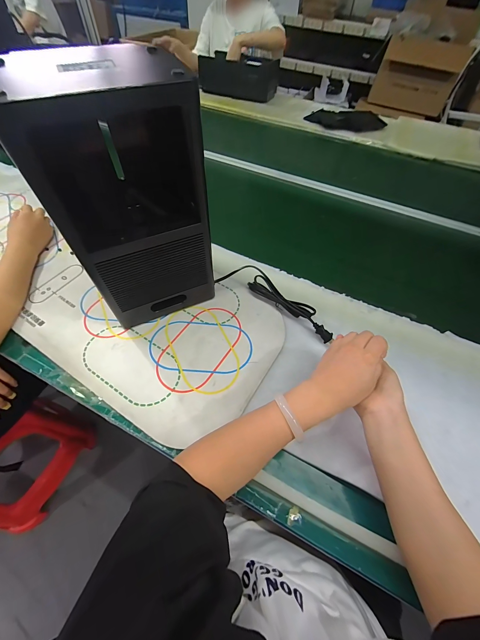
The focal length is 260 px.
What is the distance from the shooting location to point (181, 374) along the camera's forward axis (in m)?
0.455

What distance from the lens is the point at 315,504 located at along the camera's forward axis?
0.364 metres

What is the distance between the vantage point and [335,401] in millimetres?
325

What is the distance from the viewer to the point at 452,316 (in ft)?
3.108

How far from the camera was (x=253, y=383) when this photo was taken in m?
0.449

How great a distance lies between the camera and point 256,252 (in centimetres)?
118.4

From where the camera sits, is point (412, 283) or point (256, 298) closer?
point (256, 298)

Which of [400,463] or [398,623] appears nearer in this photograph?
[400,463]

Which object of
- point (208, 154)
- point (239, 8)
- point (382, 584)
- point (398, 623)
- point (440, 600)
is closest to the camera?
point (440, 600)

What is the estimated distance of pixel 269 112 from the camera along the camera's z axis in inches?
49.82

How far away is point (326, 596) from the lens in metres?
0.311

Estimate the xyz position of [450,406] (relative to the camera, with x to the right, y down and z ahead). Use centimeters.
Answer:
(35.6, 14.6, 44.2)

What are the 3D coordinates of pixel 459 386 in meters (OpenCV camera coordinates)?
(0.393, 0.120, 0.468)

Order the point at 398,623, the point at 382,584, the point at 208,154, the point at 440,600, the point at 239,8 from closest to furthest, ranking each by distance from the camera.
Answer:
the point at 440,600, the point at 382,584, the point at 398,623, the point at 208,154, the point at 239,8

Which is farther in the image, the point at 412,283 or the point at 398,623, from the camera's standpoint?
the point at 412,283

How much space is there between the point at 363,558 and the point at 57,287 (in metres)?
0.698

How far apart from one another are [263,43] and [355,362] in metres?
1.773

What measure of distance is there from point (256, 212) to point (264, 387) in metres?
0.844

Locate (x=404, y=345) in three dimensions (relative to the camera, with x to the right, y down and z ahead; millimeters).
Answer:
(319, 49, 507)

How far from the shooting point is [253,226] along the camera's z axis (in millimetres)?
1130

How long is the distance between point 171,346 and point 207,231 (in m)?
0.216

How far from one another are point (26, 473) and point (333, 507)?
119.0cm

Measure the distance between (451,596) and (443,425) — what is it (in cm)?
22.6
